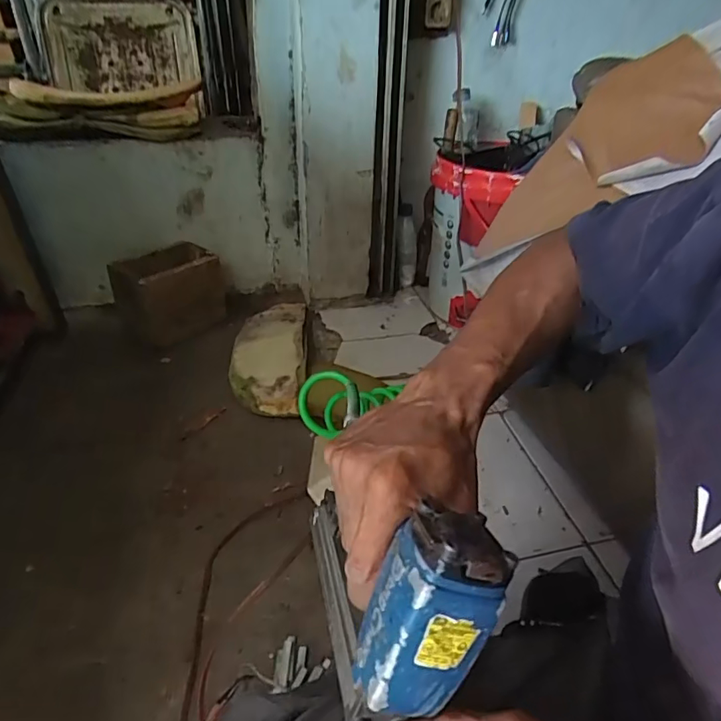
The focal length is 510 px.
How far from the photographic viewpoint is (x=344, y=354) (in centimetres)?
113.4

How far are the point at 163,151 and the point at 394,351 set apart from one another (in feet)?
2.075

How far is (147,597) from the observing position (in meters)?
0.685

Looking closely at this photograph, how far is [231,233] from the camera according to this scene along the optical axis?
3.995ft

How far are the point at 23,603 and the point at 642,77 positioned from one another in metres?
1.067

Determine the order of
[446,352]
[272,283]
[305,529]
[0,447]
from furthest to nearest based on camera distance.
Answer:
[272,283], [0,447], [305,529], [446,352]

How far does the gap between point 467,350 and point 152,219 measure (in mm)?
1004

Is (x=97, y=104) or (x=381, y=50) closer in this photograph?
(x=97, y=104)

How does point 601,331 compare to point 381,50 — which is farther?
point 381,50

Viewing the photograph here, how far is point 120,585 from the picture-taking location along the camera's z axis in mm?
698

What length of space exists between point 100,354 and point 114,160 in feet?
1.319

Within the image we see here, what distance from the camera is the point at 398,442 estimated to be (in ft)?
0.988

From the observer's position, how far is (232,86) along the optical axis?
116.0 cm

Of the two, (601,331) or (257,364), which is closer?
(601,331)

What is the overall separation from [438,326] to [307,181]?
0.452 m

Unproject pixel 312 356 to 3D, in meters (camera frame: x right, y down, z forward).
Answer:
(-0.106, -0.008, 1.137)

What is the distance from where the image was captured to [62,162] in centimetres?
101.3

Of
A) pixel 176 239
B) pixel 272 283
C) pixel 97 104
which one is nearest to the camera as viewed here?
pixel 97 104

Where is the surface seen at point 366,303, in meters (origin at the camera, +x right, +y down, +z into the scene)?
(0.014, -0.144, 1.310)

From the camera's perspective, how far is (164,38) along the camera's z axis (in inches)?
43.19

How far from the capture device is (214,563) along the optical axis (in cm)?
70.8

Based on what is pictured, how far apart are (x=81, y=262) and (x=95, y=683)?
2.841 feet

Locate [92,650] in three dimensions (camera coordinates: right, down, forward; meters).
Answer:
(-0.325, 0.352, 0.625)
